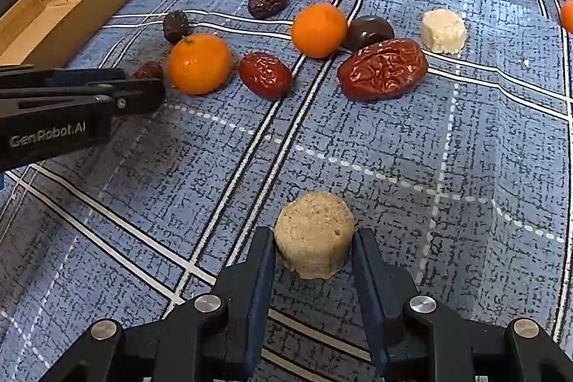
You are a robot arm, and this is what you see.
Input: Dragging the mouse pointer from the orange at 319,28 to the pale crumbly chunk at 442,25 in this image, which way would it move, right or left?
Output: Right
Input: If the arm adds an item to the left end of the row formed by the pale crumbly chunk and the orange at 319,28, which one does it go next to, the pale crumbly chunk or the orange at 319,28?
Output: The orange
